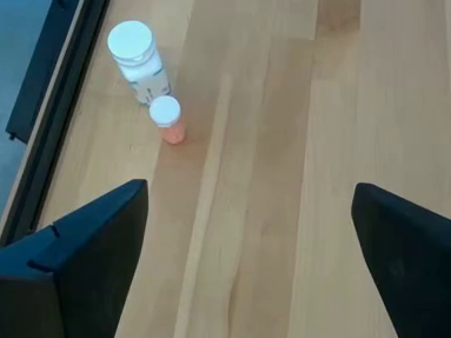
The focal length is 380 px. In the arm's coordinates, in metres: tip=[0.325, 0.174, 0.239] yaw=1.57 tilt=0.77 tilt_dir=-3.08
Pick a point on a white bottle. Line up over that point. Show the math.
White bottle: at (132, 45)
Going straight down, the gripper lands at: (248, 268)
Offset right in the image ≈ -0.094 m
Offset up in the image ≈ 0.175 m
Image right, in the arm's axes = (cos(yaw), sin(yaw)) = (cos(1.57), sin(1.57)) = (0.001, 1.000)
Image up, in the arm's axes = (-sin(yaw), cos(yaw)) = (-1.000, 0.001)
Move = offset right * image right + offset up * image up = -0.094 * (0.001, 1.000) + 0.175 * (-1.000, 0.001) = (-0.175, -0.094) m
Goal = tip + move = (0.325, 0.174) + (-0.175, -0.094) = (0.150, 0.080) m
Length of the move = sqrt((-0.175)^2 + (-0.094)^2) = 0.199 m
Already lined up (within 0.02 m)? 0.199 >= 0.02, so no
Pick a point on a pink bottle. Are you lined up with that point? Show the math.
Pink bottle: at (165, 106)
Going straight down, the gripper lands at: (248, 268)
Offset right in the image ≈ -0.068 m
Offset up in the image ≈ 0.127 m
Image right, in the arm's axes = (cos(yaw), sin(yaw)) = (cos(1.57), sin(1.57)) = (0.001, 1.000)
Image up, in the arm's axes = (-sin(yaw), cos(yaw)) = (-1.000, 0.001)
Move = offset right * image right + offset up * image up = -0.068 * (0.001, 1.000) + 0.127 * (-1.000, 0.001) = (-0.127, -0.068) m
Goal = tip + move = (0.325, 0.174) + (-0.127, -0.068) = (0.198, 0.106) m
Length of the move = sqrt((-0.127)^2 + (-0.068)^2) = 0.144 m
Lined up (within 0.02 m)? 0.144 >= 0.02, so no
